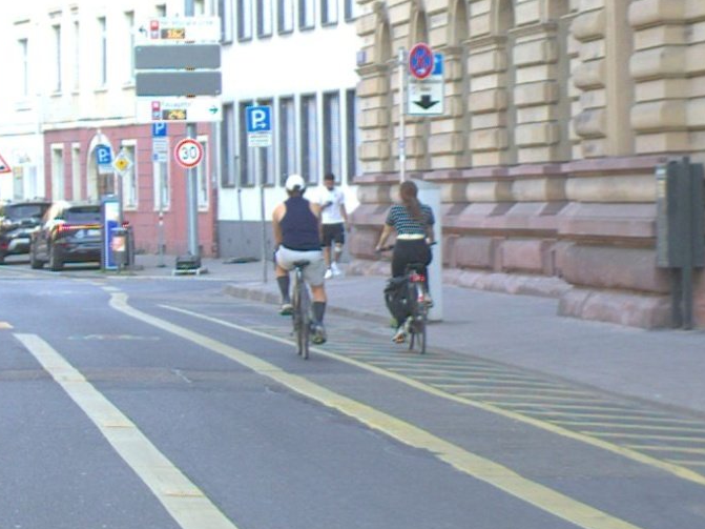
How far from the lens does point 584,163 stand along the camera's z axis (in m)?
46.9

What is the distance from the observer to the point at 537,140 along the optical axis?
50.4m

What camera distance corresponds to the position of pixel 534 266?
49.5 meters

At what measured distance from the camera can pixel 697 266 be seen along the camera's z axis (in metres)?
36.6

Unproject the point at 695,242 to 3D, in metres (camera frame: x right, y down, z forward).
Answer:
(3.48, -0.22, 36.70)

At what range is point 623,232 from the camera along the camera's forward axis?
4006 centimetres

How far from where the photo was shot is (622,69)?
40081 mm

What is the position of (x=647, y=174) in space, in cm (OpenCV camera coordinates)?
(317, -97, 3884)

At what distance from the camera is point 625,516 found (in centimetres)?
1690

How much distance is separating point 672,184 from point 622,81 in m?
2.90

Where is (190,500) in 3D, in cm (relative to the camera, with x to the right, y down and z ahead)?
(-79, 114, 1749)

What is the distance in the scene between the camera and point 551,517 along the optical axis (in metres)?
16.8

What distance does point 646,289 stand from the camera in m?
38.5
